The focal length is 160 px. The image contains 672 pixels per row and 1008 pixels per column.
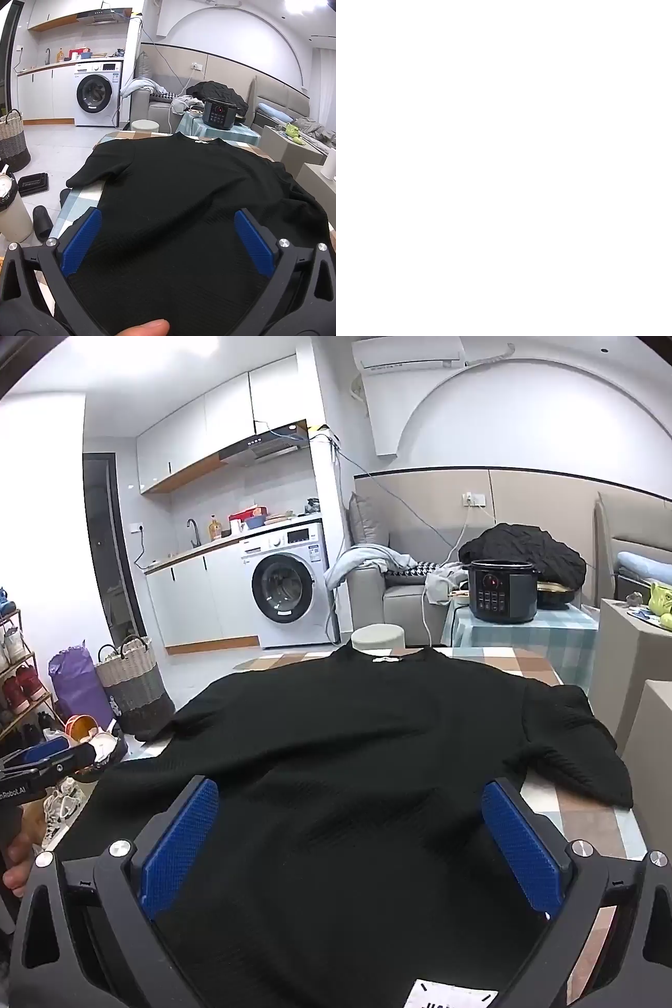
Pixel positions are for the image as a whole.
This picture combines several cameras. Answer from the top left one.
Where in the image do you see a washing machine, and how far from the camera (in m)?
(98, 94), 1.821 m

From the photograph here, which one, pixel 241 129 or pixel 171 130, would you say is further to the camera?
pixel 171 130

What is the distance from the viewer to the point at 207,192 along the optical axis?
38.2cm

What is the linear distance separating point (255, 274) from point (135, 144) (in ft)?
1.79

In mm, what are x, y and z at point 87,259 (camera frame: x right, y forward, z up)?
(-128, 201, -148)

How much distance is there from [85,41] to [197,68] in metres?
2.20

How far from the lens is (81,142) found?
5.533 ft

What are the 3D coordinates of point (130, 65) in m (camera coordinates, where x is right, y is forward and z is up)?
(-0.483, 1.708, 1.319)

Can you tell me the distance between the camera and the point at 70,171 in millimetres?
1219

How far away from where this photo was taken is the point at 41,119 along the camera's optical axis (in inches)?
77.26

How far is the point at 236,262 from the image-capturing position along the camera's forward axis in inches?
9.18

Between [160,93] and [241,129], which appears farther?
[160,93]

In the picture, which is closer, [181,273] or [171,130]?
[181,273]

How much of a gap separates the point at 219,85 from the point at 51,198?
253.2cm

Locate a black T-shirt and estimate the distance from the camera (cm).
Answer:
(180, 186), 40.4 cm

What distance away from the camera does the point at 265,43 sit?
2.18 meters

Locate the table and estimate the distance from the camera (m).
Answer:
(79, 204), 0.319 m

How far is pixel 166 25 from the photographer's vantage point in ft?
6.27

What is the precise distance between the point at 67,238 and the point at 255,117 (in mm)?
3550

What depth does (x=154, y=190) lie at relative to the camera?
1.246 feet
